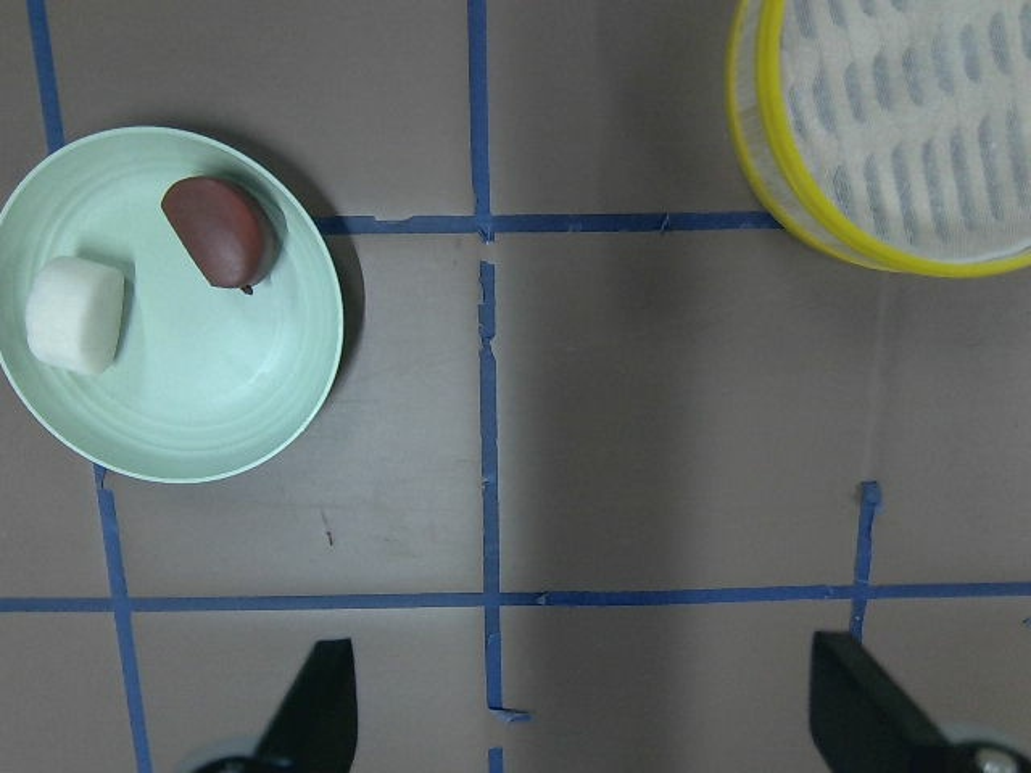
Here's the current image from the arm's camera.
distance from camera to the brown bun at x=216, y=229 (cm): 39
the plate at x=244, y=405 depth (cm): 45
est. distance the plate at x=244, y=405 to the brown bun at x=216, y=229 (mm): 110
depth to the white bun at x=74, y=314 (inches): 16
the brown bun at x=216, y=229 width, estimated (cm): 4
